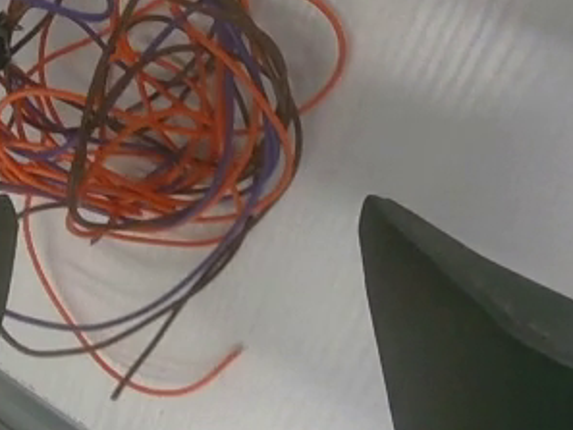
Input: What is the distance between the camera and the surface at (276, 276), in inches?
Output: Roughly 9.0 in.
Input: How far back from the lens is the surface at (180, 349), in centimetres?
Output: Roughly 24.5 cm.
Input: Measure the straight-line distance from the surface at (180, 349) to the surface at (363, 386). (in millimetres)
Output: Roughly 59 mm.
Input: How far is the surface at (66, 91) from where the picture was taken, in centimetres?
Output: Roughly 22.7 cm.
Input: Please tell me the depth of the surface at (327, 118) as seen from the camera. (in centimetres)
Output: Roughly 21.4 cm.
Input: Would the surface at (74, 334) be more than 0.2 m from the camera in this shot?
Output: Yes.
